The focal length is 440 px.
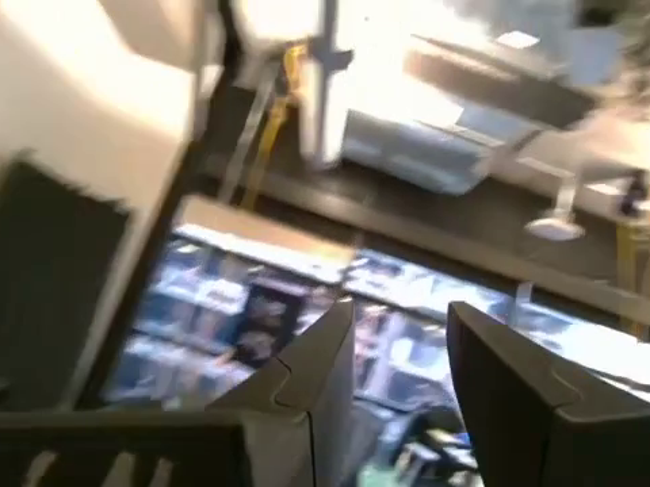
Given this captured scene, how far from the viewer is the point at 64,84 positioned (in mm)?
3393

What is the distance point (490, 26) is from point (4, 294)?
3.244 meters

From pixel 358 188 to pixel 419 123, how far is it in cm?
130.5

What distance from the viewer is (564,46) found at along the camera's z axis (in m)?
1.753

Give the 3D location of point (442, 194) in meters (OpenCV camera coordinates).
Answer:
(1.181, -0.496, 4.317)

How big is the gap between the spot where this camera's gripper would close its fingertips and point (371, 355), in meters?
4.393

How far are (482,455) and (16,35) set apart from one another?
11.973 ft

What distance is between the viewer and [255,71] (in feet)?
13.339

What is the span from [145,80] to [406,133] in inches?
98.57

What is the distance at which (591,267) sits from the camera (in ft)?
13.904

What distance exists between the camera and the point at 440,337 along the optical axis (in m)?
4.392

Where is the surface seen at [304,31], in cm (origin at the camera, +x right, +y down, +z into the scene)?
(-14.4, -154.6, 322.0)

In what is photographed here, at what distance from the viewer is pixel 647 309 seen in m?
4.178

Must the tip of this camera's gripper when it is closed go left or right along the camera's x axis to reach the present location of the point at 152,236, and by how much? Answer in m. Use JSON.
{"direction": "left", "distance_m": 0.350}

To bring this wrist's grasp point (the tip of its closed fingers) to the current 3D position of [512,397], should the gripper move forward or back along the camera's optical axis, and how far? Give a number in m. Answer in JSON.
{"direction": "back", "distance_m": 0.040}

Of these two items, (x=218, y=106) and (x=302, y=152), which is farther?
(x=302, y=152)

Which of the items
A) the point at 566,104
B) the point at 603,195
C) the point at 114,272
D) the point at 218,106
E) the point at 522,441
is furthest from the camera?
the point at 603,195

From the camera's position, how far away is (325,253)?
14.421 ft

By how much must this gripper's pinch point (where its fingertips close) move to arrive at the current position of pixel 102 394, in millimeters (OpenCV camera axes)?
(-427, 259, 733)

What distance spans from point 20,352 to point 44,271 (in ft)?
1.753

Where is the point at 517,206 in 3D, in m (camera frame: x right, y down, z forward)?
(1.965, -0.380, 4.303)

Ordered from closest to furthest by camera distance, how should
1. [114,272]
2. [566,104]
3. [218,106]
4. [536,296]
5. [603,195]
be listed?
1. [218,106]
2. [566,104]
3. [114,272]
4. [603,195]
5. [536,296]

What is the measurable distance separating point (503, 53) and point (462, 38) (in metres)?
0.209

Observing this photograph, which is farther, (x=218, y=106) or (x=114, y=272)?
(x=114, y=272)

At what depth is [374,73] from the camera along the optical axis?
2.605 meters

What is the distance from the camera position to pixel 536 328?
4309 mm

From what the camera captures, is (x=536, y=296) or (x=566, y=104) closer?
(x=566, y=104)
